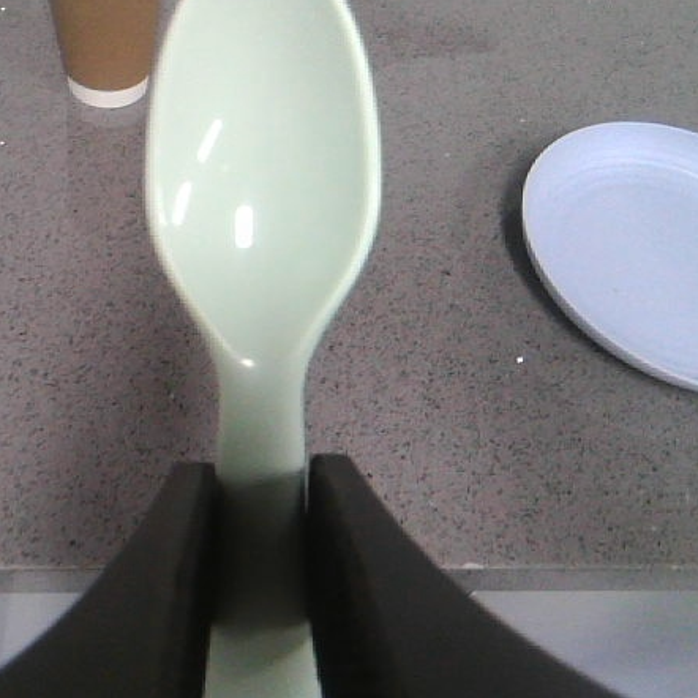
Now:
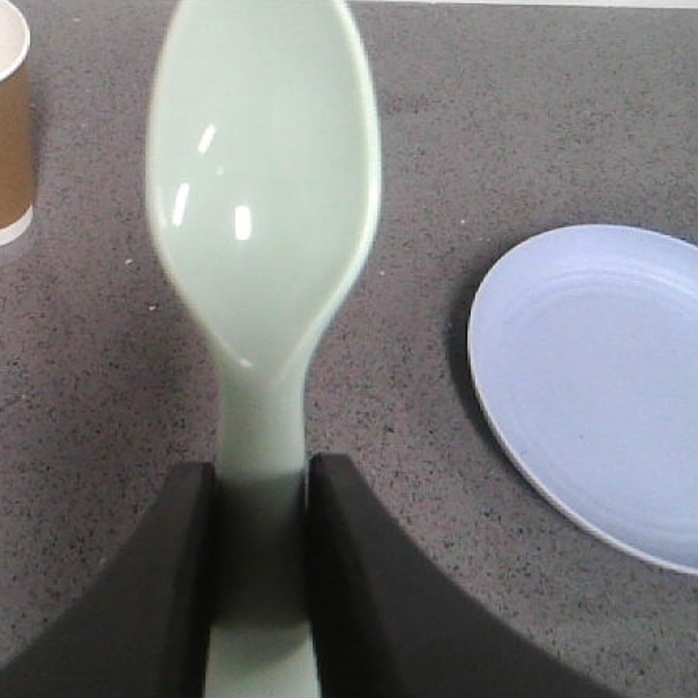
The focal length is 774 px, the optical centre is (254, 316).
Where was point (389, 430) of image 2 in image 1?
[446, 273]
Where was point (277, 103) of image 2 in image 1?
moved
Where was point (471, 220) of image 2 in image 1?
[530, 119]
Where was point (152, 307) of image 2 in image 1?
hidden
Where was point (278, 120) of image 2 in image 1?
moved
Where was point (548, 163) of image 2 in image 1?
[603, 80]
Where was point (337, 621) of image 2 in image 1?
on the gripper
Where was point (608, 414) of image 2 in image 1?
[641, 276]
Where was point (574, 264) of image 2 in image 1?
[620, 156]
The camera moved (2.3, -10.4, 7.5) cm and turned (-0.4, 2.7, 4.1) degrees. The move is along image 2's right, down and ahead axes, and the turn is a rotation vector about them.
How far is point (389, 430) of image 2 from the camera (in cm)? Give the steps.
In image 1: (446, 273)
Lens distortion: small
Without the rotation = (446, 273) rotated by (0.4, -2.7, -4.1) degrees = (404, 256)
Parallax in y = 256 - 430 = -174 px
Pixels from centre = 256 - 316 = -60 px
Depth = (focal length · move down - pixels from centre · move ahead) / parallax = (774 · (-10.4) - (-60) · 7.5) / (-174) = (-8049.6 - (-450)) / (-174) = -7599.6 / (-174) = 43.7 cm
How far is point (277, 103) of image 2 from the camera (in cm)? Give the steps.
In image 1: it moved, so can't triangulate
Depth ≈ 13.8 cm
